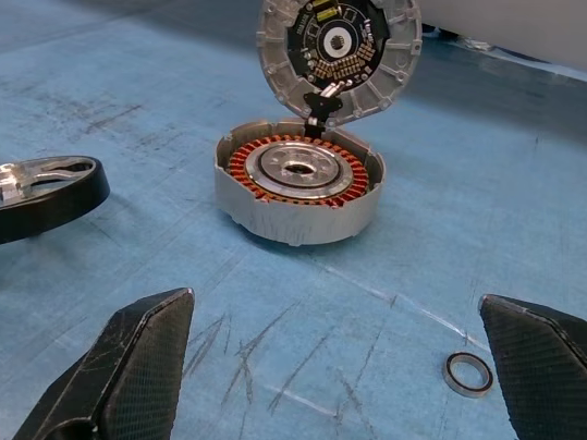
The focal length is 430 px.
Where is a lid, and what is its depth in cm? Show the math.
Position in the image: (357, 46)
Opposite edges: (261, 63), (415, 63)
Span in pixels = 415 − 261 = 154 px
True span ≈ 9.5 cm
Depth = focal length × true span / span in pixels = 430 × 9.5 / 154 = 26.5 cm
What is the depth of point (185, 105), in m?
0.355
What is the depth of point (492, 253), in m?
0.254
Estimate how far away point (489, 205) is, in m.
0.293
